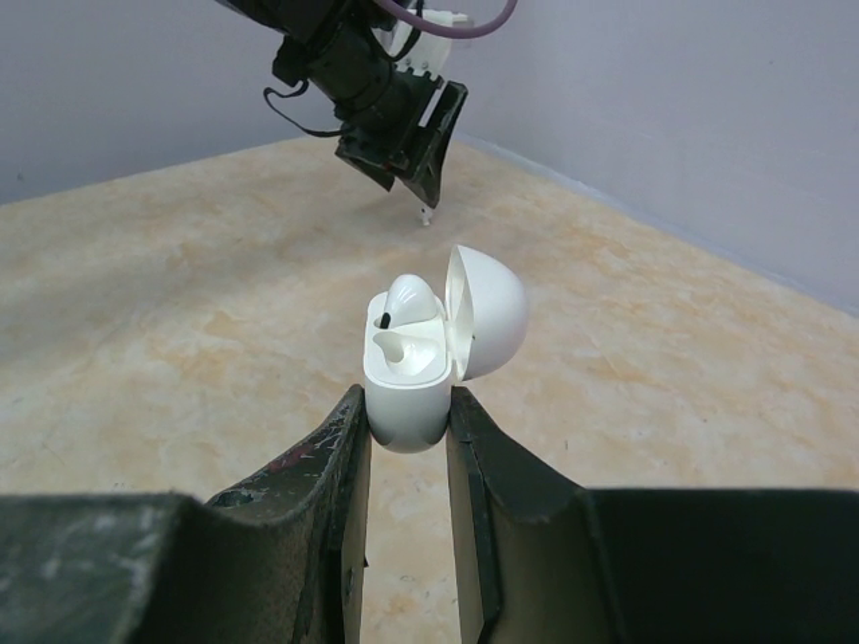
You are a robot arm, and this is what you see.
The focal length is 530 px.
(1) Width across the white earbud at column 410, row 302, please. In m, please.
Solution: 0.013 m
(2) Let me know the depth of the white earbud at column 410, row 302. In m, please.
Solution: 0.136 m
